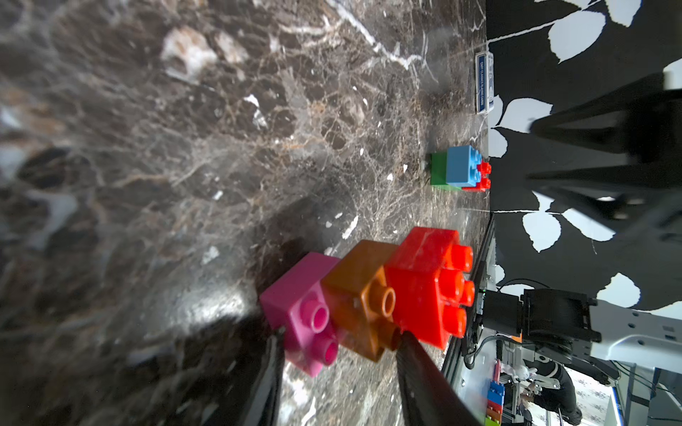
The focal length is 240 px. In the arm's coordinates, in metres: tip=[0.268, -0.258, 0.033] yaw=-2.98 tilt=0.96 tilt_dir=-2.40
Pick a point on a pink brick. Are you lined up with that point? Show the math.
Pink brick: pixel (292, 300)
Spot straight below the gripper: (335, 341)
Offset right in the image ≈ -0.016 m
Offset up in the image ≈ 0.018 m
Image right, in the arm's axes = (cos(yaw), sin(yaw)) = (cos(-2.98), sin(-2.98)) = (-0.987, -0.161)
Image up, in the arm's axes = (-sin(yaw), cos(yaw)) = (0.161, -0.987)
Move = offset right * image right + offset up * image up = -0.016 * (-0.987, -0.161) + 0.018 * (0.161, -0.987) = (0.019, -0.015) m
Target = tip + move = (0.268, -0.258) + (0.019, -0.015) = (0.287, -0.273) m
Length of the move = sqrt(0.019^2 + (-0.015)^2) = 0.024 m
Lined up (within 0.02 m)? 0.024 >= 0.02, so no
